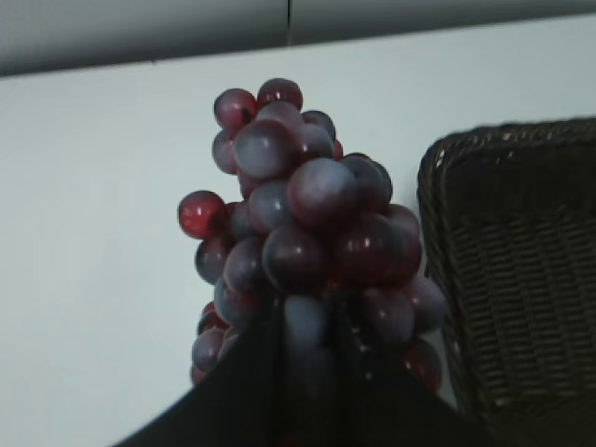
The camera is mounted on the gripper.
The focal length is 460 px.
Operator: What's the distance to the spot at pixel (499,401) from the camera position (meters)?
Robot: Looks like 0.362 meters.
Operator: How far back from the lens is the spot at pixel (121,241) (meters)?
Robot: That's 0.417 meters.
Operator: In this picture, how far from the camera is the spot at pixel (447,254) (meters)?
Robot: The camera is 0.352 meters from the spot at pixel (447,254).
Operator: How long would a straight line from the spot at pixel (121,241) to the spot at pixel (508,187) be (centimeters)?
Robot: Looks like 35.2 centimeters.
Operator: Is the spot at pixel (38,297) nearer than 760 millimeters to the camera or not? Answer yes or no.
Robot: Yes.
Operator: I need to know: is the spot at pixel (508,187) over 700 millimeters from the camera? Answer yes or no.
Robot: No.
